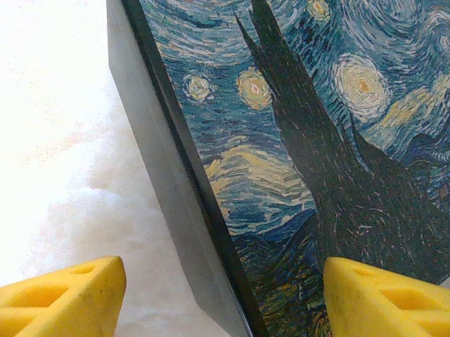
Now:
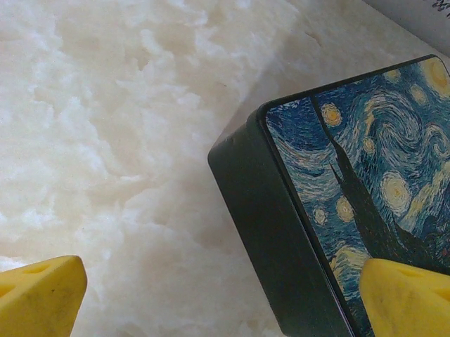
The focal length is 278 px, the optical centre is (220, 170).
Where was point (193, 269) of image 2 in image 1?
[152, 244]
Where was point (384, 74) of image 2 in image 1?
out of view
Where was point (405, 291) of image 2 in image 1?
on the gripper
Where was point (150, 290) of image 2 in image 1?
hidden
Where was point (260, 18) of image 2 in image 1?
out of view
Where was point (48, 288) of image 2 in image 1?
on the gripper
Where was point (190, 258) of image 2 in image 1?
[145, 229]
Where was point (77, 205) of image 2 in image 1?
out of view
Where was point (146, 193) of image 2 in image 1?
[77, 149]
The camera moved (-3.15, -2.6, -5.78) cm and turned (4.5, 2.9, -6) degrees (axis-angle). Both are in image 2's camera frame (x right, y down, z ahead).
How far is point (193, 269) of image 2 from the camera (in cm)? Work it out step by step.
Match in image 1: (152, 244)
Lens distortion: small
With the camera's turn undone = (152, 244) rotated by (-4.5, -2.9, 6) degrees = (126, 261)
Disparity in x = 126 − 193 = -67 px
Pixels from centre = 126 − 220 = -94 px
Depth = (focal length × move right − pixels from centre × move ahead) ÷ disparity = (278 × (-3.15) − (-94) × (-5.78)) ÷ (-67) = (-875.7 − 543.32) ÷ (-67) = -1419.02 ÷ (-67) = 21.2 cm
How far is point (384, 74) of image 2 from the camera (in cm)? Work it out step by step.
Match in image 1: out of view, so can't triangulate
Estimated depth ≈ 22.1 cm
